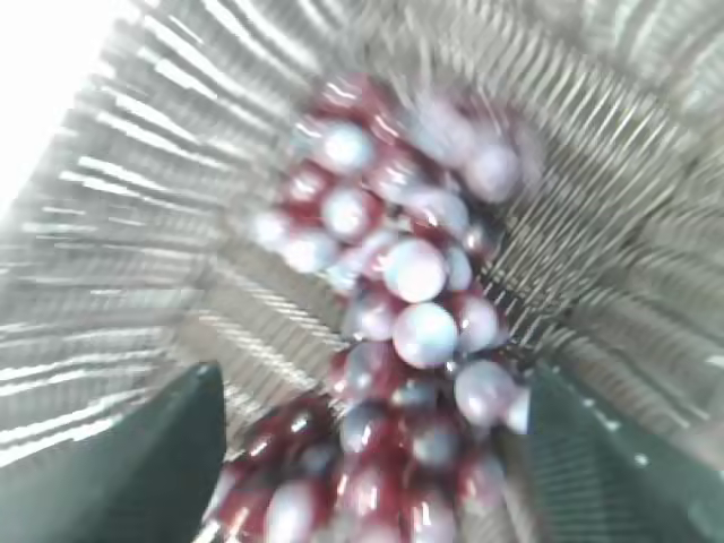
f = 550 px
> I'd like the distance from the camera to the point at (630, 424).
~91 mm
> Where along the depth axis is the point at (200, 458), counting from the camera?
~106 mm
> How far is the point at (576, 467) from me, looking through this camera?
~96 mm
